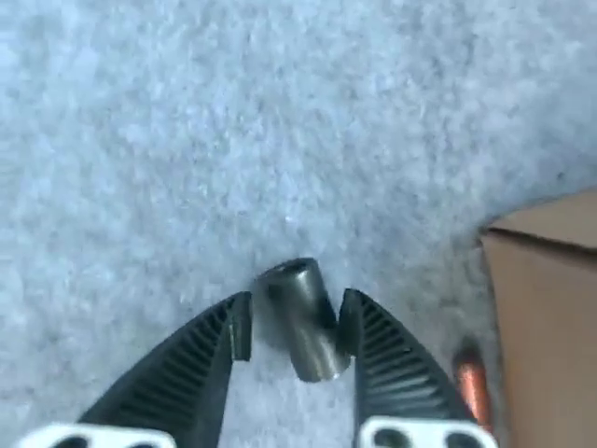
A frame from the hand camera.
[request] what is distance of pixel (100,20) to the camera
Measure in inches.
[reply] 4.7 in.
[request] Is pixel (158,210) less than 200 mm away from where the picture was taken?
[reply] Yes.
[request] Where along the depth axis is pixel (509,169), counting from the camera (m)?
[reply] 0.142 m.
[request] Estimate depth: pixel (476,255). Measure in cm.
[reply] 14.6 cm.
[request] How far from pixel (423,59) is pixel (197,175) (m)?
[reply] 0.080 m.
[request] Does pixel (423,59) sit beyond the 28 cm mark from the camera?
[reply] No.
